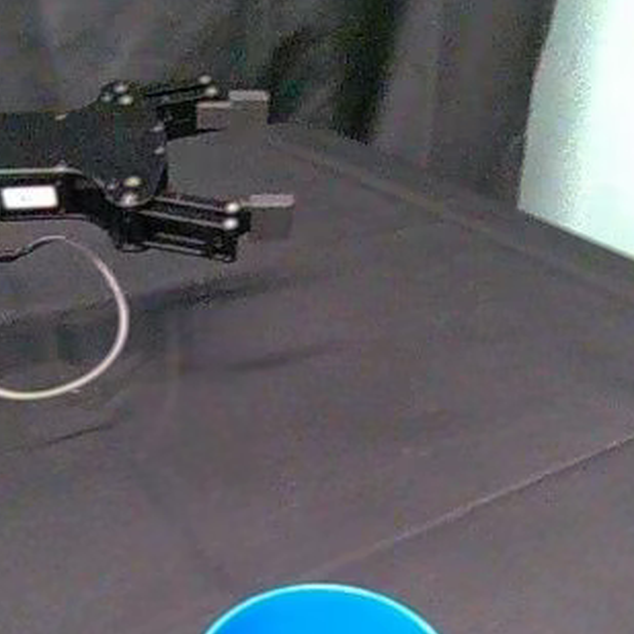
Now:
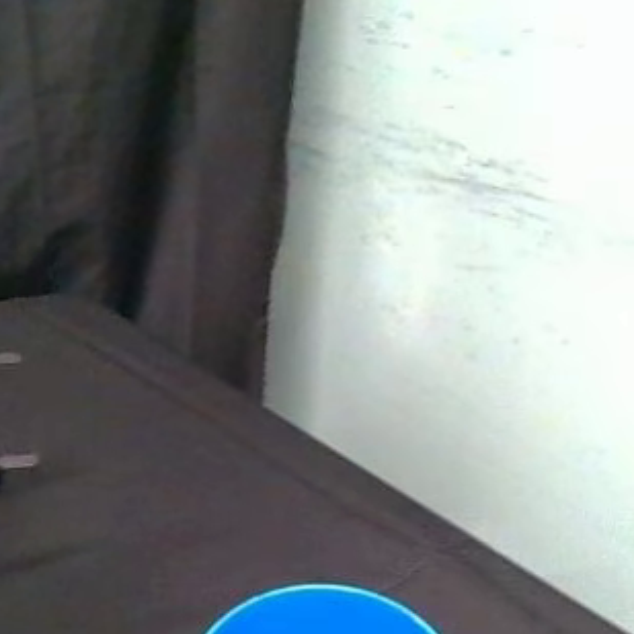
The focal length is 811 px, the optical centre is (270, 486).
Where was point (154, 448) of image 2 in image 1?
[404, 256]
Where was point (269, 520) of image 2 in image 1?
[552, 326]
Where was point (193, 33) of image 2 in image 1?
out of view
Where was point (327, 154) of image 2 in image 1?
out of view
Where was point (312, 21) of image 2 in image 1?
out of view
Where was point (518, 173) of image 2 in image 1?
out of view
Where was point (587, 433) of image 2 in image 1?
out of view
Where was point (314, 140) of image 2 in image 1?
out of view
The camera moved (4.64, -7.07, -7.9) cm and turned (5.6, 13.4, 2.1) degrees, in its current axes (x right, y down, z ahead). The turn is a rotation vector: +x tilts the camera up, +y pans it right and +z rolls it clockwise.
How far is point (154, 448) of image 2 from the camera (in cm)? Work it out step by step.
Match in image 1: (404, 256)
Lens distortion: small
Corrected for the turn = (404, 256) rotated by (-5.6, -13.4, -2.1) degrees = (205, 341)
Shift in y = 341 - 448 = -107 px
Pixels from centre = 341 - 486 = -145 px
Depth = (focal length * move down - pixels from centre * move ahead) / shift = (811 * (-7.07) - (-145) * (-7.9)) / (-107) = (-5733.77 - 1145.5) / (-107) = -6879.27 / (-107) = 64.3 cm
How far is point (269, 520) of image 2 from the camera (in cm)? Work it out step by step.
Match in image 1: (552, 326)
Lens distortion: small
Corrected for the turn = (552, 326) rotated by (-5.6, -13.4, -2.1) degrees = (345, 407)
Shift in y = 407 - 520 = -113 px
Pixels from centre = 407 - 486 = -79 px
Depth = (focal length * move down - pixels from centre * move ahead) / shift = (811 * (-7.07) - (-79) * (-7.9)) / (-113) = (-5733.77 - 624.1) / (-113) = -6357.87 / (-113) = 56.3 cm
